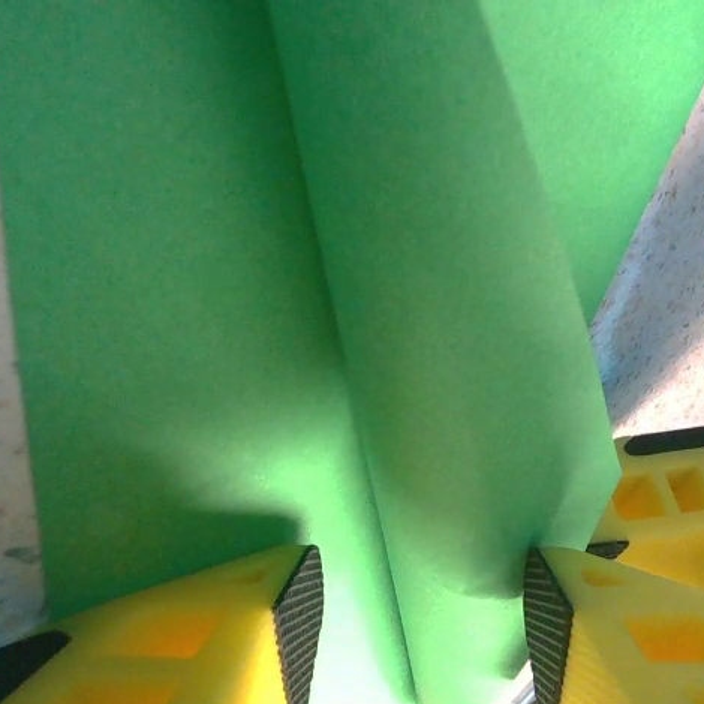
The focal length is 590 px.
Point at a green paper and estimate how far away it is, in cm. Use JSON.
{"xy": [195, 445], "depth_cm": 6.8}
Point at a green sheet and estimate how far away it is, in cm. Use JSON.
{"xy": [445, 161], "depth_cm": 5.7}
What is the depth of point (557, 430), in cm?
7.9
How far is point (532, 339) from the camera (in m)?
0.07
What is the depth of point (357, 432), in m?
0.09
